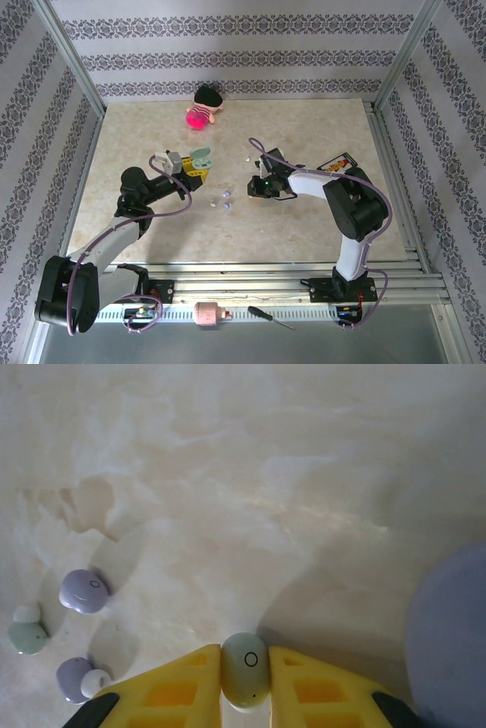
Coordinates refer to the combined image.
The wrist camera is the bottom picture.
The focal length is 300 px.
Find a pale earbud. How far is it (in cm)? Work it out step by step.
Location: (245, 667)
Opposite edges: (244, 632), (247, 710)
Size in pixels = √((247 − 244)² + (710 − 632)²) = 78 px
True size ≈ 2.2 cm
Distance = focal length × true size ÷ size in pixels = 300 × 2.2 ÷ 78 = 8.5 cm
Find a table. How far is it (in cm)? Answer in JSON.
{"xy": [266, 478], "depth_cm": 9.1}
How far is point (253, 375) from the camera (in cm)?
8.9
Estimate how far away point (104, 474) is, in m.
0.127
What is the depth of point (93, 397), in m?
0.126
